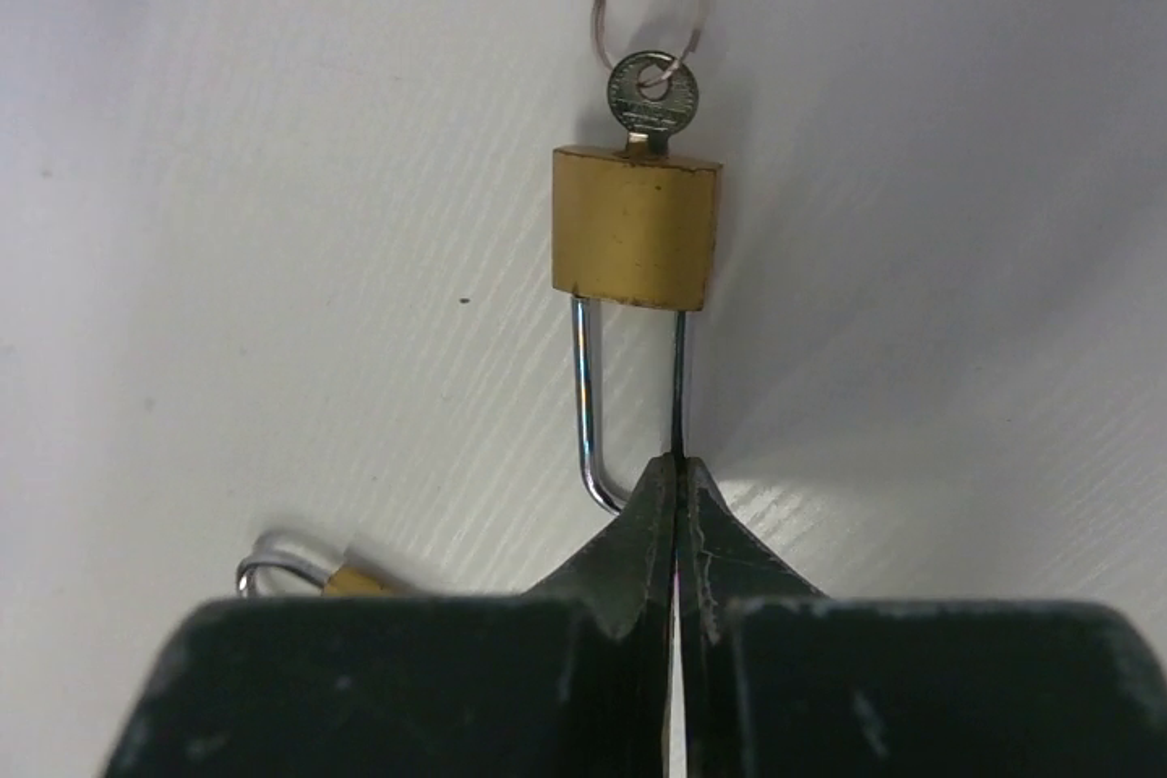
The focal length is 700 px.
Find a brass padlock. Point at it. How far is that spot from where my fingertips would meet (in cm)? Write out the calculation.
Where the fingertips would meet: at (676, 470), depth ≈ 15.0 cm
Brass padlock: at (637, 195), depth ≈ 11.7 cm
Ahead = object depth - fingertip depth = 11.7 - 15.0 = -3.3 cm
Right of the fingertips ≈ -0.6 cm
Down from the fingertips ≈ -5.0 cm
Distance = √(ahead² + right² + down²) = √((-3.3)² + (-0.6)² + (-5.0)²) = 6.0 cm
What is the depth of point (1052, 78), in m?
0.111
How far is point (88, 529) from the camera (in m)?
0.209
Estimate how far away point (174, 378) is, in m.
0.178
